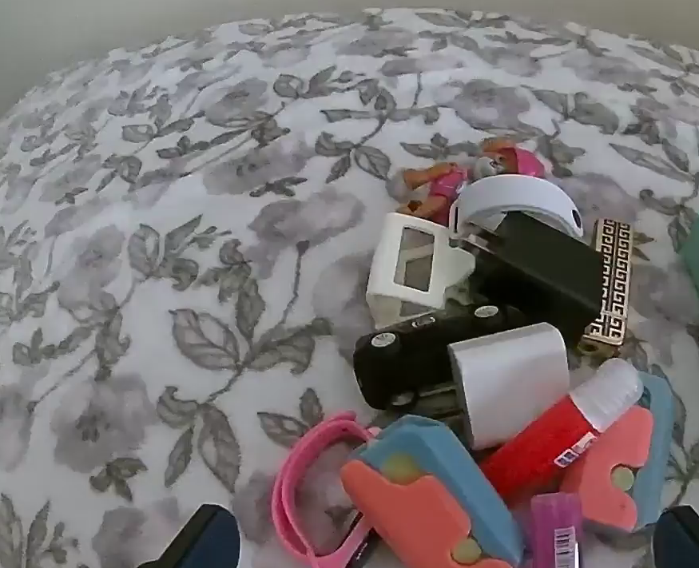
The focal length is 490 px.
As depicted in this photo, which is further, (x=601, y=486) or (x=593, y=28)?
(x=593, y=28)

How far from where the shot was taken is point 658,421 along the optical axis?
0.16m

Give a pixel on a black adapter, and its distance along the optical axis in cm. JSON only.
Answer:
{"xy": [538, 272], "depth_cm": 19.4}

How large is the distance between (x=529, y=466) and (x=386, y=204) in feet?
0.58

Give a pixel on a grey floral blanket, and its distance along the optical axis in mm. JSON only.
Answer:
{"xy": [71, 236], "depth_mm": 339}

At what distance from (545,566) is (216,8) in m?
0.67

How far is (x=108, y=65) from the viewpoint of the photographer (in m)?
0.57

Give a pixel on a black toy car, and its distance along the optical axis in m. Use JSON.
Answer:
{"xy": [422, 351], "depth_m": 0.191}

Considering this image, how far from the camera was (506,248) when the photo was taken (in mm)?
198

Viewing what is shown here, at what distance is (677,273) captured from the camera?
0.22m

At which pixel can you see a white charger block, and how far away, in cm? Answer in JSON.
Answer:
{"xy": [509, 379], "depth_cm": 17.0}

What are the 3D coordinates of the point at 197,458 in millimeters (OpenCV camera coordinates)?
(-73, 77, 211)

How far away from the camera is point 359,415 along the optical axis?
20.9cm

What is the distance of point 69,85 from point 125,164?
13.36 inches

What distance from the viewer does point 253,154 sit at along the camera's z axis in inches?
13.46

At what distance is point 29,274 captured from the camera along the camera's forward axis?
32.8 cm

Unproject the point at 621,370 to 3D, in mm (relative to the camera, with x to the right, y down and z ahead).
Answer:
(94, 28, 150)

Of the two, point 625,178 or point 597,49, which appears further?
point 597,49

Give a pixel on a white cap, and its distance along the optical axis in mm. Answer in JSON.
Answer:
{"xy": [609, 391], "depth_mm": 149}

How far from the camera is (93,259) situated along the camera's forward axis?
314 mm

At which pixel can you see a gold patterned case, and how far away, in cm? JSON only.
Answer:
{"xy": [616, 283], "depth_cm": 21.0}

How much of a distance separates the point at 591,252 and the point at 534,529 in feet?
0.43

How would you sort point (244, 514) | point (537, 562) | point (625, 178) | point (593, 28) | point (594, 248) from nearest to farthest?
point (537, 562) → point (244, 514) → point (594, 248) → point (625, 178) → point (593, 28)
